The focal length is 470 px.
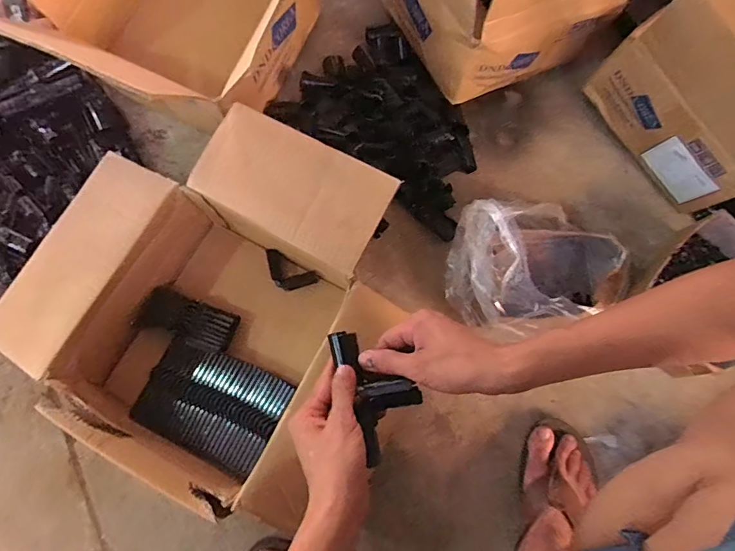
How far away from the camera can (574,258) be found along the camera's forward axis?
74.5 cm

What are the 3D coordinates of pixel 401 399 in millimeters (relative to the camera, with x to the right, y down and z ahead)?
(33, 122, 464)

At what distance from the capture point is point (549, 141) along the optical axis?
79.6 centimetres

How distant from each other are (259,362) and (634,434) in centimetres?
56.7

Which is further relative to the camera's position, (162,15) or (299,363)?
(162,15)

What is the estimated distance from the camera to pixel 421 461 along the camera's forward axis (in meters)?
0.68

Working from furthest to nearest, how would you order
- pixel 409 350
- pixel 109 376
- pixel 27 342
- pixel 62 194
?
pixel 62 194, pixel 109 376, pixel 27 342, pixel 409 350

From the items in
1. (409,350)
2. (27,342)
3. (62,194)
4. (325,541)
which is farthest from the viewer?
(62,194)

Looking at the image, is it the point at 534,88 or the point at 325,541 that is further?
the point at 534,88

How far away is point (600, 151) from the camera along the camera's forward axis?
80.8 cm

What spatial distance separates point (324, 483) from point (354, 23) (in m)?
0.79

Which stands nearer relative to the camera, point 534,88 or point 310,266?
point 310,266

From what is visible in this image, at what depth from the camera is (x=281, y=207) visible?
61.0 cm

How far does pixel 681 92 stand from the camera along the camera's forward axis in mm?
644

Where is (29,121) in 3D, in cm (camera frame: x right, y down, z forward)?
(-54.5, -24.8, 75.6)

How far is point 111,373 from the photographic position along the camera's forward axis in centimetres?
66.9

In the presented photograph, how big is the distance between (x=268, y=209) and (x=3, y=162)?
19.41 inches

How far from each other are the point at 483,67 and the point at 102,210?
0.59 meters

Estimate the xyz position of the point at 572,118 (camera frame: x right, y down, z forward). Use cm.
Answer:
(36.4, -27.8, 83.2)

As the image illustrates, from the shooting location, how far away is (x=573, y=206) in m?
0.77

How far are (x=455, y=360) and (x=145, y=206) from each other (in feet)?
1.53

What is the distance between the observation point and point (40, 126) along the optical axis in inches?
29.74

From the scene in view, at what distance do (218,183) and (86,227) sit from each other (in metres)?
0.20
